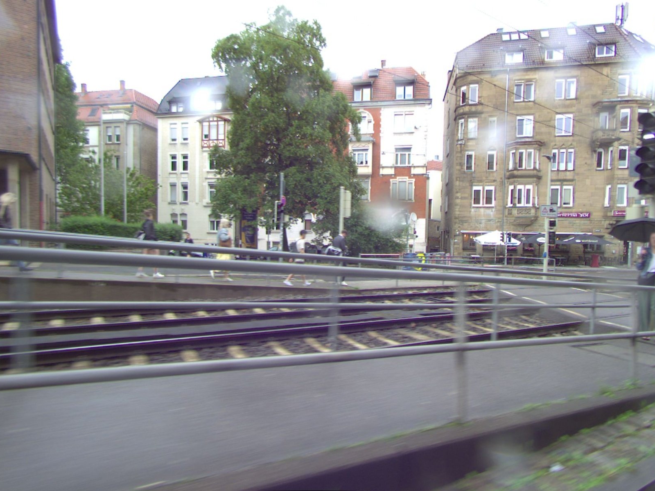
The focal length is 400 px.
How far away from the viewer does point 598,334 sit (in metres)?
6.48

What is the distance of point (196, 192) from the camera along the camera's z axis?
48.1 meters

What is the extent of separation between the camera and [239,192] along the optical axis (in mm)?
22454

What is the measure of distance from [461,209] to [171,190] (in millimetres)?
33777

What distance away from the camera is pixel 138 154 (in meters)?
50.1

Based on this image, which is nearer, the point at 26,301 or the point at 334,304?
the point at 26,301

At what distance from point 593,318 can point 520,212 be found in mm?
36520

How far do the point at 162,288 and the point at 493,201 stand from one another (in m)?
39.3

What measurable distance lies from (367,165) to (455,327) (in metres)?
37.0

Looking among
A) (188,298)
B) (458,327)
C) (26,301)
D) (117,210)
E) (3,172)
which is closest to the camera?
(26,301)

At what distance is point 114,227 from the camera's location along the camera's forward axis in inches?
812

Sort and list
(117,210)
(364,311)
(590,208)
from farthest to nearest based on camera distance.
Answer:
1. (590,208)
2. (117,210)
3. (364,311)

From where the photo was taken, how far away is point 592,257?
38403 millimetres

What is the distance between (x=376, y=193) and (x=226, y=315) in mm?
38097

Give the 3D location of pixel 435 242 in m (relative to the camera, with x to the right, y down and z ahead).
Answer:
(17.30, -0.49, 65.57)

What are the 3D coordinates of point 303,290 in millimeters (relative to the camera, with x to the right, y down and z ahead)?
(-683, 1219, 11376)

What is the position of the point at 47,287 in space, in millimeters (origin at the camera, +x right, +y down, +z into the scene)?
(-5759, 820, 8089)

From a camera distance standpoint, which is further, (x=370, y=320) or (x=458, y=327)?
(x=458, y=327)

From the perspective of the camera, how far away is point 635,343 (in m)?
6.61

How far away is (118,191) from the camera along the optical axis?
26.8 meters

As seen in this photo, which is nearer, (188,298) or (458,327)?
(458,327)

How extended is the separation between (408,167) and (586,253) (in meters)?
19.3

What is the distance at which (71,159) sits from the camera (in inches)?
1477
